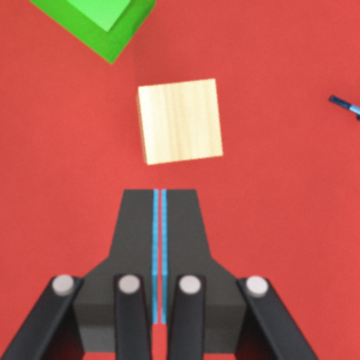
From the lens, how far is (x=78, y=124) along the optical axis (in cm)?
20.9

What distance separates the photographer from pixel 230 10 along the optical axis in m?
0.22

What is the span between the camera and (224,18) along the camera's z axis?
21.6 cm

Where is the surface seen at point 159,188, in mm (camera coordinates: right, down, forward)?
(-12, 5, 218)

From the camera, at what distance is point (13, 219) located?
0.683ft

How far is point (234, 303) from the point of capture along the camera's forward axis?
8.8 centimetres

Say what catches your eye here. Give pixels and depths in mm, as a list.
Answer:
- cube (179, 121): 181 mm

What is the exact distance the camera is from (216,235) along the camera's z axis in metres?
0.23

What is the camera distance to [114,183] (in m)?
0.21

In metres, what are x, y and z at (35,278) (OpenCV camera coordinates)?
(-0.081, 0.055, 0.212)

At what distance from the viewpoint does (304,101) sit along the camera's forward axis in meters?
0.23

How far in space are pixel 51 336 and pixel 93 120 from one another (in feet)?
0.49
